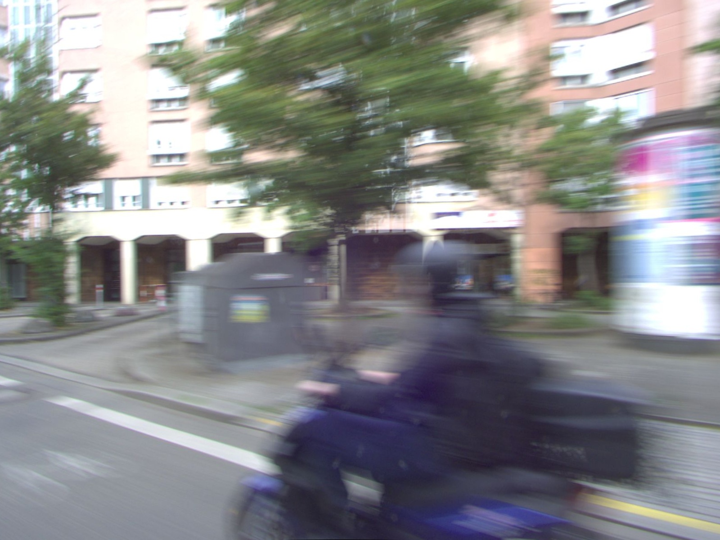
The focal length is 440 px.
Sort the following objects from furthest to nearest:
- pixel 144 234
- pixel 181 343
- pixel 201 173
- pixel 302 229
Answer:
pixel 144 234 > pixel 302 229 > pixel 181 343 > pixel 201 173

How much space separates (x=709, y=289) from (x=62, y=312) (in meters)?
15.1

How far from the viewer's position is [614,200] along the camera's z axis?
20190mm

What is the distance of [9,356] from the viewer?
8483mm

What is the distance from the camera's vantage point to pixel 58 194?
39.8ft

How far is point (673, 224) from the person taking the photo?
8058mm

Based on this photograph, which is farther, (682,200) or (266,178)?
(682,200)

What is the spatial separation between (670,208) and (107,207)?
76.7 ft

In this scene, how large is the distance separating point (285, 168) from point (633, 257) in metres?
6.75

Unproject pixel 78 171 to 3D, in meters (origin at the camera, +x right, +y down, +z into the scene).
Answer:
(-8.16, -2.74, 12.43)

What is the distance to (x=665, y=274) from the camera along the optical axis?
26.6ft

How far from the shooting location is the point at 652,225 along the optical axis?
827cm

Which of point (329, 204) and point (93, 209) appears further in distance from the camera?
point (93, 209)

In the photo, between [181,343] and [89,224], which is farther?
[89,224]

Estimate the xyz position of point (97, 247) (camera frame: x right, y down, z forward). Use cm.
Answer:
(-1518, -124, 2480)

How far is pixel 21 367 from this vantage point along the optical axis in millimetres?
7544

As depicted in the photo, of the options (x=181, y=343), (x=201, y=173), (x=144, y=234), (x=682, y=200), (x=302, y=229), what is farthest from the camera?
(x=144, y=234)

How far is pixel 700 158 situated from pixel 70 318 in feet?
49.8

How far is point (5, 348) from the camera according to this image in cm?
944

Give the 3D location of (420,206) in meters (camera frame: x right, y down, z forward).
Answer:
(2.81, -2.88, 21.10)

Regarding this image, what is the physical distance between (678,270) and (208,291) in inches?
318

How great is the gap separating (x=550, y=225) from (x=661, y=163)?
1284cm

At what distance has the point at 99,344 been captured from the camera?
9753 mm
